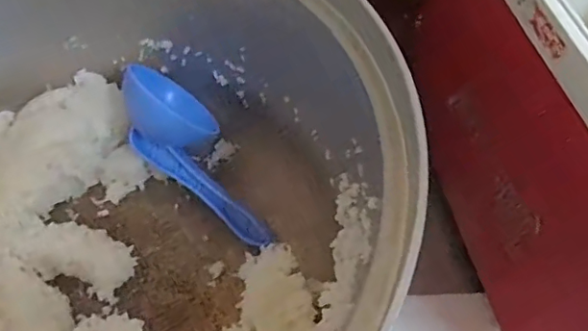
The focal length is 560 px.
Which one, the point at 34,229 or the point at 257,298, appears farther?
the point at 34,229

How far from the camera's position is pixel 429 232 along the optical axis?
0.710 meters

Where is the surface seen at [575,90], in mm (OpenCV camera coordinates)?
(202, -53, 399)

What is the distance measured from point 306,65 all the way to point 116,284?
24.3cm

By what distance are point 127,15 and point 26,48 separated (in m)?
0.102

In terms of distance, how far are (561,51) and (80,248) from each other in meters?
0.414

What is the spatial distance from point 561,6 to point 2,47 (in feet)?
1.570

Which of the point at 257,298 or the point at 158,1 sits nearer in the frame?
the point at 257,298

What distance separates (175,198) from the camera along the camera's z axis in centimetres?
52.8

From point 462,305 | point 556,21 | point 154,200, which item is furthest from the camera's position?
point 462,305

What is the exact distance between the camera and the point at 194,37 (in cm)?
50.2

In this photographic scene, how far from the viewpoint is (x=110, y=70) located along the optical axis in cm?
55.1

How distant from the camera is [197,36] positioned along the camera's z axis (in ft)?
1.641

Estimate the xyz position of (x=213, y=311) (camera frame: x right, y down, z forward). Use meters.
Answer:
(-0.067, 0.122, 0.465)

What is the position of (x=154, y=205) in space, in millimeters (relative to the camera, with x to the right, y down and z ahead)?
(-131, 37, 523)

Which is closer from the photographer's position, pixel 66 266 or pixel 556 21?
pixel 556 21

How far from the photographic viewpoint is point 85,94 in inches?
21.08

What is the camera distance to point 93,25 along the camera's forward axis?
1.701 ft

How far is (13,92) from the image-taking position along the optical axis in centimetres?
54.2

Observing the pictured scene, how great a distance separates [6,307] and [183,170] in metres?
0.177

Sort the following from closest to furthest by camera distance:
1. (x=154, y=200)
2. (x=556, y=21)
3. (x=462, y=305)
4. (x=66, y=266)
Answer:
(x=556, y=21), (x=66, y=266), (x=154, y=200), (x=462, y=305)

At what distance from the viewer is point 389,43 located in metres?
0.333

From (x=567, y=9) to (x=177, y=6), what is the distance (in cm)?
31.5
